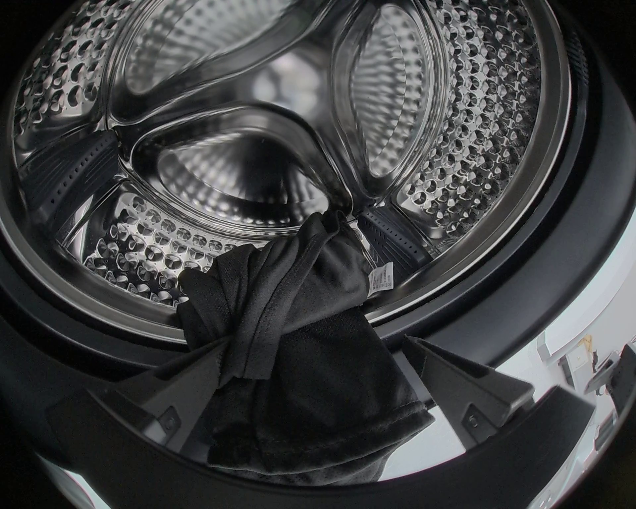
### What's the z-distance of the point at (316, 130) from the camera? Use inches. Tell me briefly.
About 8 inches.

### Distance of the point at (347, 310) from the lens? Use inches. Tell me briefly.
About 5 inches.

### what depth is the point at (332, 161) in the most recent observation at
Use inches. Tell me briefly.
Somewhere near 10 inches.

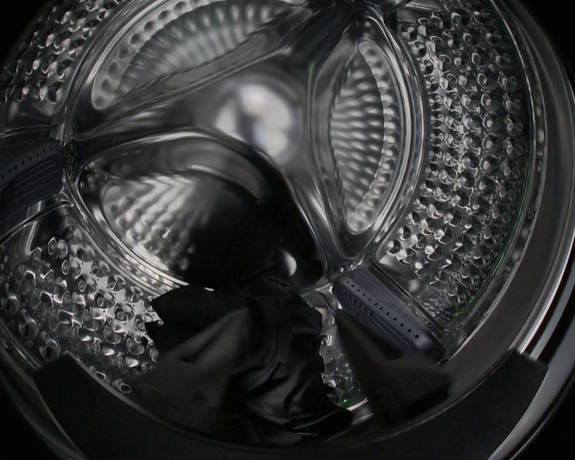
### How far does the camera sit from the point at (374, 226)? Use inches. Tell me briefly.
Around 10 inches.

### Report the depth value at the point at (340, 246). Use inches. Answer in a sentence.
The point at (340, 246) sits about 9 inches away.

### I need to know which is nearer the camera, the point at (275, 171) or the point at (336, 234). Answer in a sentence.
The point at (275, 171) is closer.

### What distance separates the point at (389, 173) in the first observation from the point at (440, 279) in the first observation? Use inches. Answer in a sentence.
The distance is about 10 inches.

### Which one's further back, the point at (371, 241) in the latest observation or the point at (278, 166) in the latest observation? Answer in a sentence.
The point at (371, 241) in the latest observation is the farther one.

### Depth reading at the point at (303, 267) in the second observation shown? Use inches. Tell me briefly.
Approximately 9 inches.

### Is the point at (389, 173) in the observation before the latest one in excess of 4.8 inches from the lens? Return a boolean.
True

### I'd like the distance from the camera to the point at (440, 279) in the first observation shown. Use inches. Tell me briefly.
Roughly 5 inches from the viewpoint.

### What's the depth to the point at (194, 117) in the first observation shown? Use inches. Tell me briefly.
Close to 6 inches.

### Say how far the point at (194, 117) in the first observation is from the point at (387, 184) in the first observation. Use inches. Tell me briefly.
Best guess: 13 inches.

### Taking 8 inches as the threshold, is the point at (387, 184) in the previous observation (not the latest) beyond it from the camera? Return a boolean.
True

